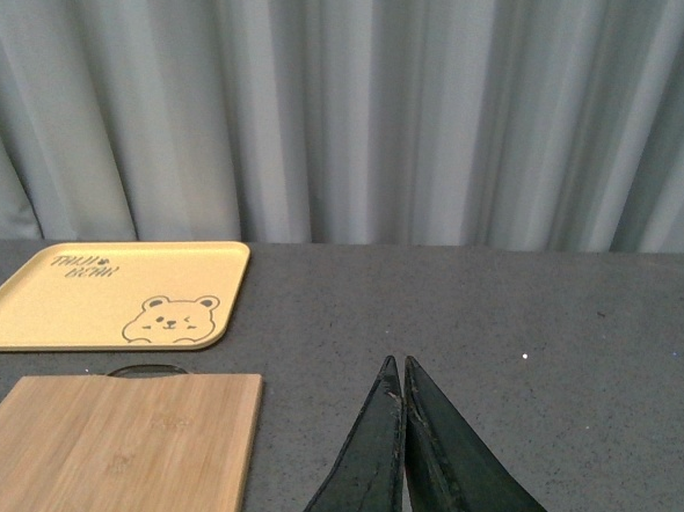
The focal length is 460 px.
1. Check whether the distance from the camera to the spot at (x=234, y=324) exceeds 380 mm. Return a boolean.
true
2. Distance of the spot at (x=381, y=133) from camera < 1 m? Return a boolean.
true
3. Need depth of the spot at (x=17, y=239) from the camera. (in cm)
74.6
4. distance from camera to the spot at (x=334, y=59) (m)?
0.620
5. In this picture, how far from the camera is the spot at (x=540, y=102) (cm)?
62.0
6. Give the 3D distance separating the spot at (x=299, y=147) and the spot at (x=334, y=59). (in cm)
12.8
